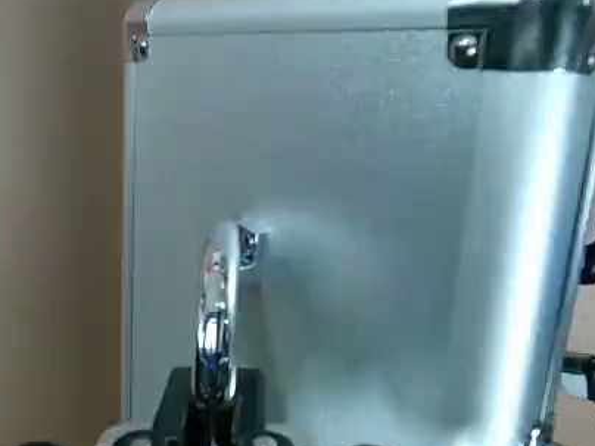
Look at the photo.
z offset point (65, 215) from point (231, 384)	23.3 cm
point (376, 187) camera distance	15.5 cm
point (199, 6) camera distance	16.8 cm
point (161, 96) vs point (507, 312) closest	point (507, 312)
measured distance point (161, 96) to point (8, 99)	22.0 cm
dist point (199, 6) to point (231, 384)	10.9 cm
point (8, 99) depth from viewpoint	34.1 cm
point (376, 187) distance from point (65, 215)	27.1 cm
